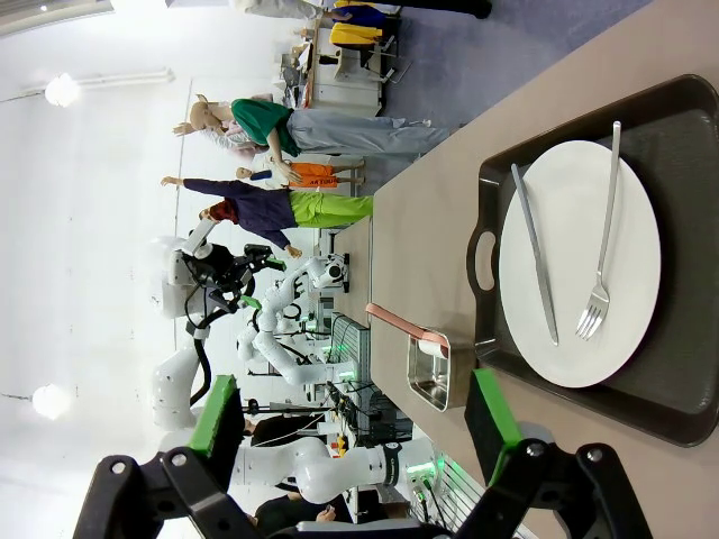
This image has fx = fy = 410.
Query: Nearer to camera: the surface at (69, 24), or the surface at (560, 279)?
Result: The surface at (560, 279)
Query: what is distance between the plate at (579, 264) and the surface at (345, 267)
[meters]
Result: 2.50 m
Query: Would the surface at (388, 193) be farther from the viewpoint than the plate at (579, 264)? Return a boolean.
Result: True
Query: Distance of the surface at (33, 215) from the lens? [meters]
Result: 3.76 m
Query: Verify: the surface at (345, 267) has smaller depth from the camera than the surface at (126, 298). Return a boolean.
Result: True
Query: What is the distance between the surface at (126, 298) and the surface at (134, 142), measured point to point? [meters]
Result: 1.86 m
